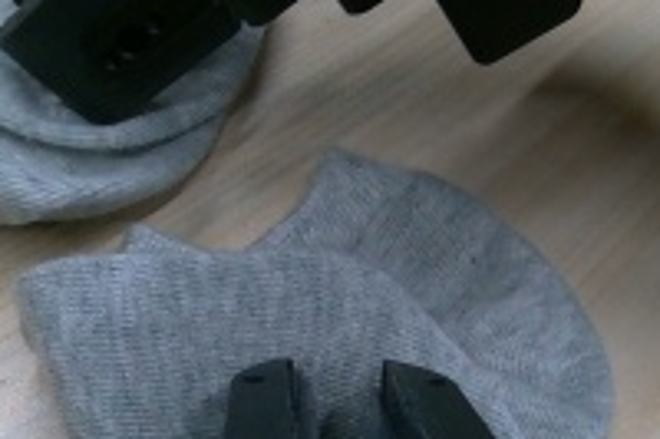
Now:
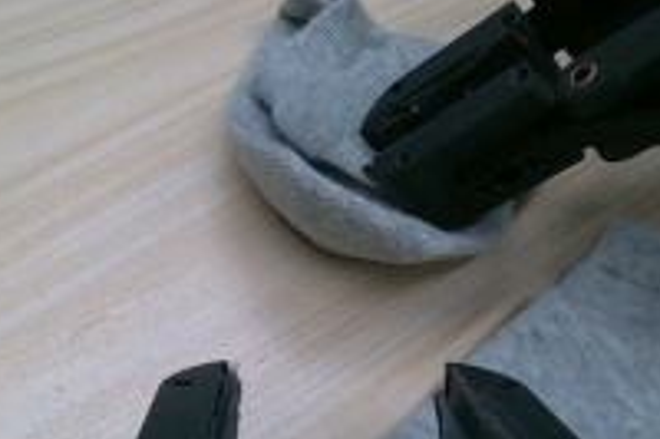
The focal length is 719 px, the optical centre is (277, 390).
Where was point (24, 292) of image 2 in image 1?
out of view
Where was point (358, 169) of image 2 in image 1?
out of view
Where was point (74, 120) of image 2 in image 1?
out of view
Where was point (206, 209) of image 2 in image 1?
out of view
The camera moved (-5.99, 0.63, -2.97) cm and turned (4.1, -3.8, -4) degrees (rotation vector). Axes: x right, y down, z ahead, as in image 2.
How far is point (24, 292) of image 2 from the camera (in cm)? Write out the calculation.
Same point in image 1: out of view, so can't triangulate
Depth ≈ 15.4 cm
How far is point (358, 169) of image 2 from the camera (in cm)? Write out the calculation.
Same point in image 1: out of view, so can't triangulate
Depth ≈ 16.1 cm
